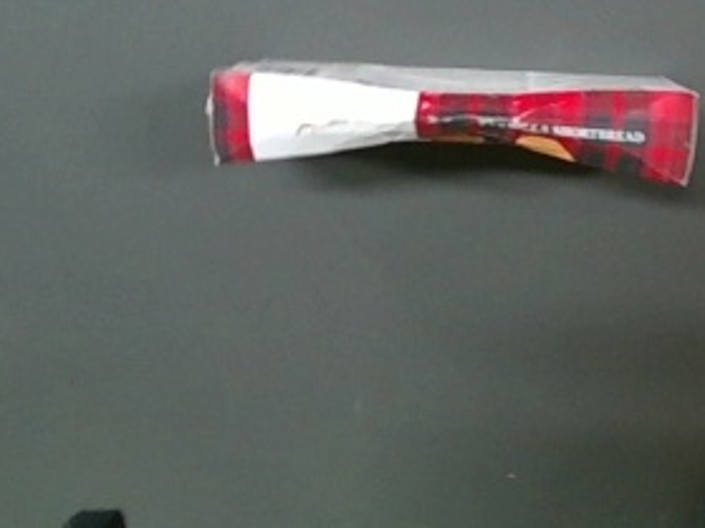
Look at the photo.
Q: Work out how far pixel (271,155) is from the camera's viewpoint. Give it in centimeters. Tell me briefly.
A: Pixel (271,155) has a depth from the camera of 43.5 centimeters.
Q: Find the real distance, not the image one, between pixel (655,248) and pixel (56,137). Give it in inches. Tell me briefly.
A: The Euclidean distance from pixel (655,248) to pixel (56,137) measures 13.1 inches.
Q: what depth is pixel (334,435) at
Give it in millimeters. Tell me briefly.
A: Measured from the camera, pixel (334,435) is 581 millimeters away.
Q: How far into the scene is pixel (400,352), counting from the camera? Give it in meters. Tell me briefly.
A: The camera is separated from pixel (400,352) by 0.560 meters.
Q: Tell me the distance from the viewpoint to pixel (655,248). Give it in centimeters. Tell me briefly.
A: In this image, the depth of pixel (655,248) is roughly 51.9 centimeters.
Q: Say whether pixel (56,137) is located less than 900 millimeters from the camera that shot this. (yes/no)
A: yes
